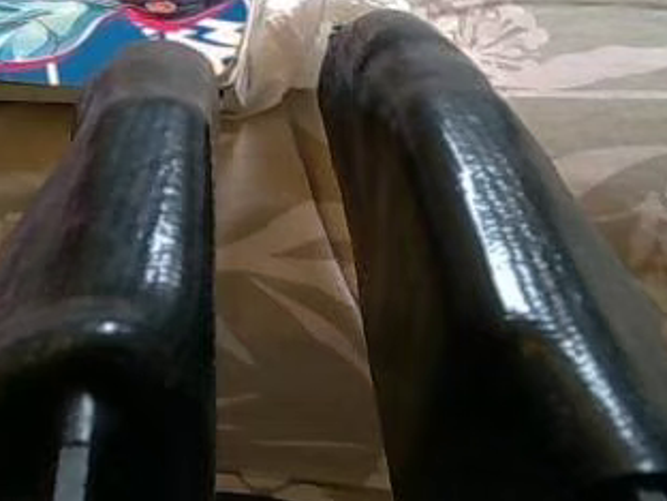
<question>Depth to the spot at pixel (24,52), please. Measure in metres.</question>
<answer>Estimated at 0.291 m.</answer>
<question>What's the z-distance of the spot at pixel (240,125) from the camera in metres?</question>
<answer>Maybe 0.292 m.</answer>
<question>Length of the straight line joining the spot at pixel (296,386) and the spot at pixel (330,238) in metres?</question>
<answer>The distance is about 0.066 m.</answer>
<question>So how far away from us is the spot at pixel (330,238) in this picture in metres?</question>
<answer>The camera is 0.292 m from the spot at pixel (330,238).</answer>
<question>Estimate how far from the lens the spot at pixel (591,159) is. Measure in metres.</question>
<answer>About 0.296 m from the camera.</answer>
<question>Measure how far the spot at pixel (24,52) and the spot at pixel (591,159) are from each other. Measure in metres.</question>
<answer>About 0.200 m, straight-line.</answer>
